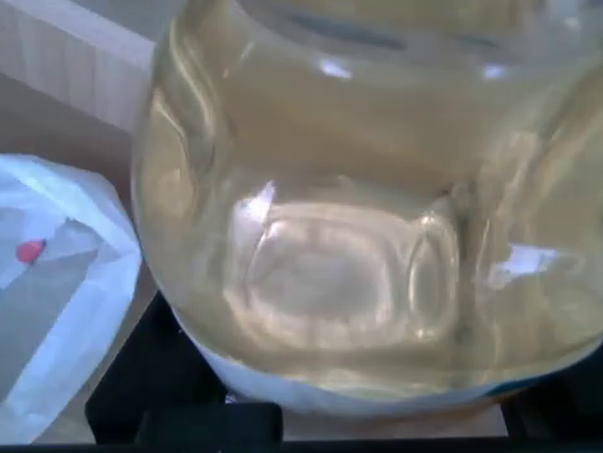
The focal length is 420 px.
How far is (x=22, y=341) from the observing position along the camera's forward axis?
342 mm

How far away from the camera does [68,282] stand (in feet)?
1.237

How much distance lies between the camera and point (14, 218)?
1.285 ft

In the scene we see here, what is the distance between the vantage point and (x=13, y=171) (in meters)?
0.375

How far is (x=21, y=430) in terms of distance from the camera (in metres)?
0.321

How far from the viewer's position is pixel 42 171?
1.314 ft

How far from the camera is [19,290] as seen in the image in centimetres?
35.6

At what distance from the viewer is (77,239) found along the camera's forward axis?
39.7 cm
